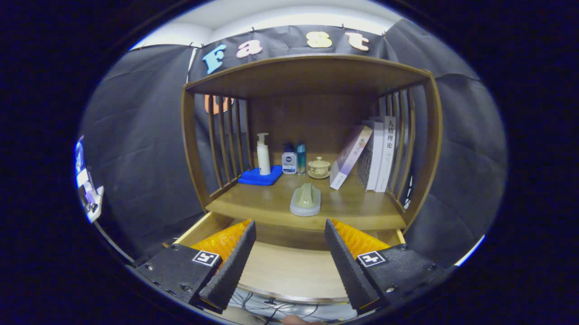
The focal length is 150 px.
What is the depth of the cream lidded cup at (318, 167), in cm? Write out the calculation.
Actual size ≈ 8.2 cm
Opposite edges: (308, 167), (330, 168)
Size in the image = √((330 - 308)² + (168 - 167)²) = 22 px
Depth = focal length · actual size / size in the image = 150 · 8.2 / 22 = 55.9 cm
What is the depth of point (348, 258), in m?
0.070
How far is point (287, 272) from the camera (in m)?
0.248
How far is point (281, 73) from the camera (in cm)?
27.0
